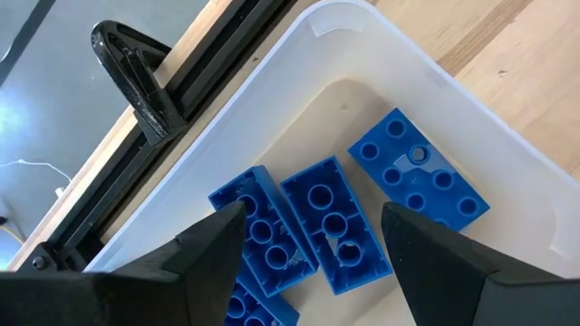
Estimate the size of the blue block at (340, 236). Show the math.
Real size ≈ 6.3 cm
Endpoints: (307, 169), (364, 283)
Size in the image = √((364 − 307)² + (283 − 169)²) = 127 px
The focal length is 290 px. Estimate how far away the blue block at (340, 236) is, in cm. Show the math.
Depth = focal length × real size ÷ size in the image = 290 × 6.3 ÷ 127 = 14.4 cm
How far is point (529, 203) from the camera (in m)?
0.15
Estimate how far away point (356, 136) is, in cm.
16.7
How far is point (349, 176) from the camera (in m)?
0.17
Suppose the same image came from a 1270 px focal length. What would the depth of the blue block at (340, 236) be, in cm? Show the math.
Depth = focal length × real size ÷ size in the image = 1270 × 6.3 ÷ 127 = 63.0 cm
